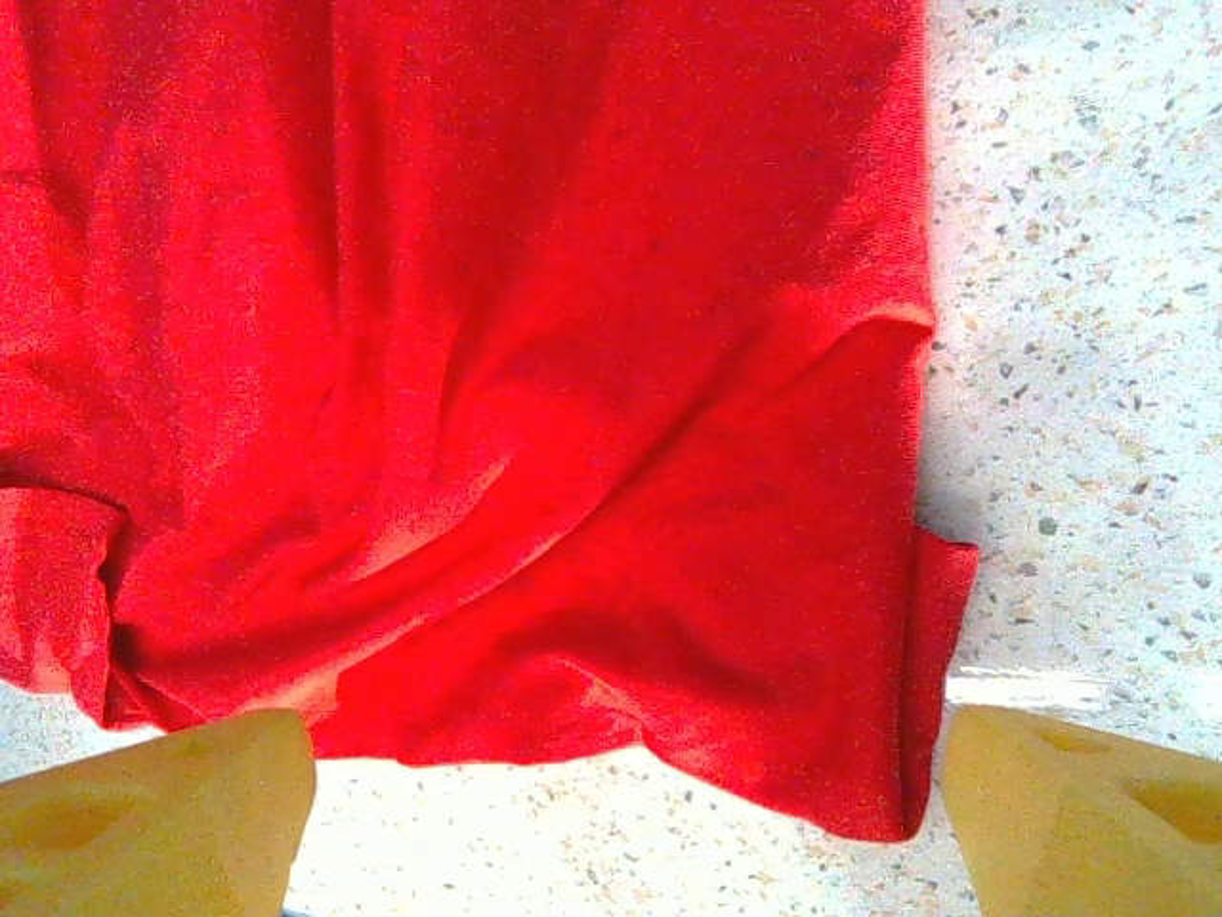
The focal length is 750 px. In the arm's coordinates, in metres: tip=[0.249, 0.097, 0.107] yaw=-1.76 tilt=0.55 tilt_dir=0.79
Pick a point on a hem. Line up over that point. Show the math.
Hem: at (802, 746)
Going straight down, the gripper lands at: (807, 552)
Offset right in the image: about 0.001 m
Offset up in the image: about -0.049 m
Image right, in the arm's axes = (cos(yaw), sin(yaw)) = (cos(-1.76), sin(-1.76)) = (-0.188, -0.982)
Image up, in the arm's axes = (-sin(yaw), cos(yaw)) = (0.982, -0.188)
Move = offset right * image right + offset up * image up = 0.001 * (-0.188, -0.982) + (-0.049) * (0.982, -0.188) = (-0.048, 0.008) m
Target = tip + move = (0.249, 0.097) + (-0.048, 0.008) = (0.201, 0.105) m
Distance to move = sqrt((-0.048)^2 + 0.008^2) = 0.049 m
Lined up before the move (within 0.02 m)? 0.049 >= 0.02, so no
